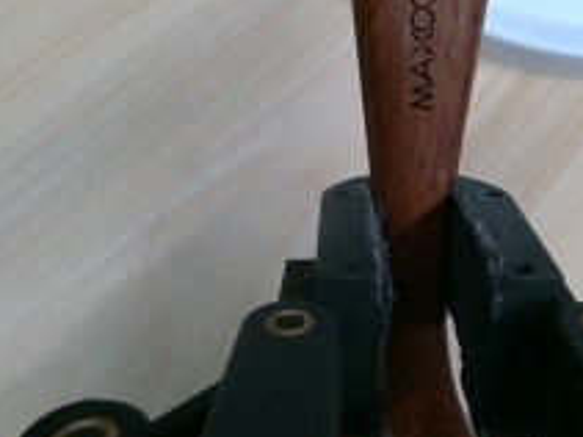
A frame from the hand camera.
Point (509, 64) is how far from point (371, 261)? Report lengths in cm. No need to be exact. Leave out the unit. 13
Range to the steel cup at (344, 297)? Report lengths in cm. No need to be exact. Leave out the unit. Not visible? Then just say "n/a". n/a
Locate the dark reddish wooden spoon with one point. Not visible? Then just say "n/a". (424, 26)
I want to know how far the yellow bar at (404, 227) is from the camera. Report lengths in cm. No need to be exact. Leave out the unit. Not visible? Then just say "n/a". n/a
